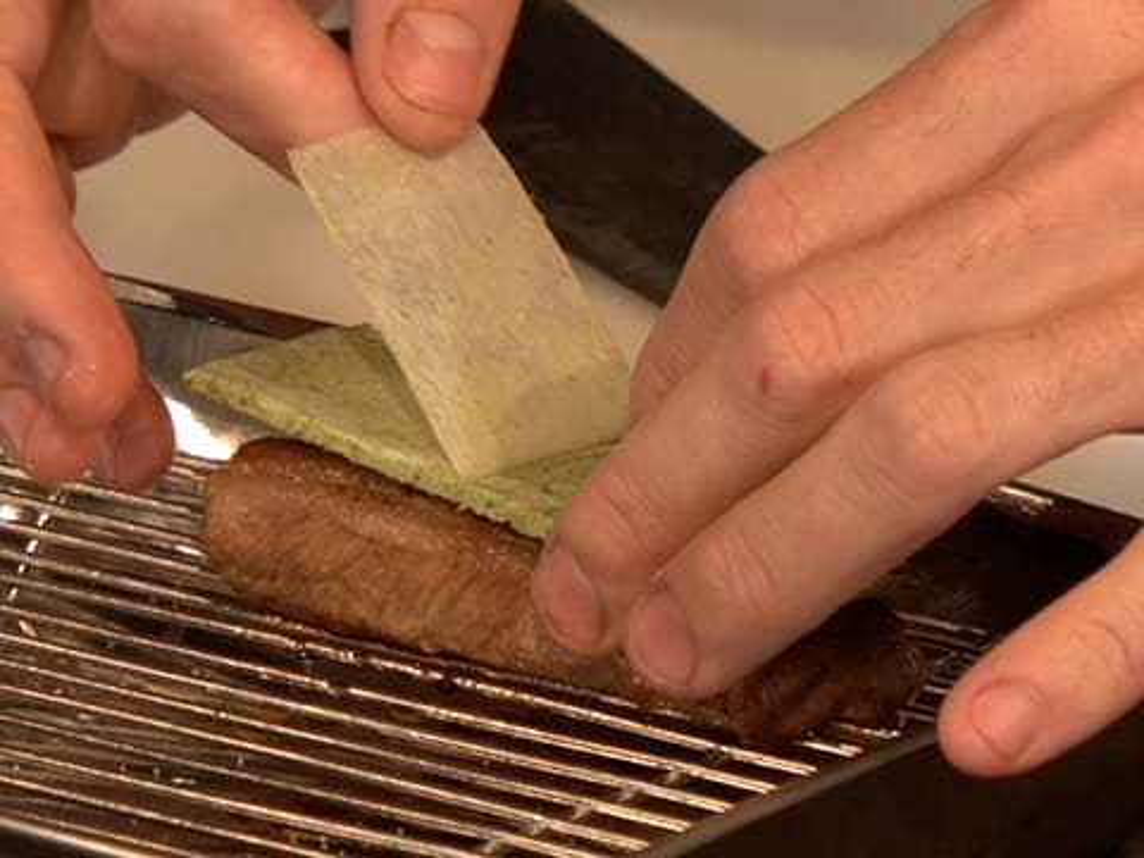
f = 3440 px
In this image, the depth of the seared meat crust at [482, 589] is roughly 0.55 m.
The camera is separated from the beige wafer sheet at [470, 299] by 0.54 m.
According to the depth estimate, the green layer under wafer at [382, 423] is 0.56 m from the camera.
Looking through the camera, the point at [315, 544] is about 0.56 m away.
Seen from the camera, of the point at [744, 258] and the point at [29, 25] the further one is the point at [29, 25].
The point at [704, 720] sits 0.53 m from the camera.
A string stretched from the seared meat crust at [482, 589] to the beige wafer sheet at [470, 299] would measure 0.05 m.
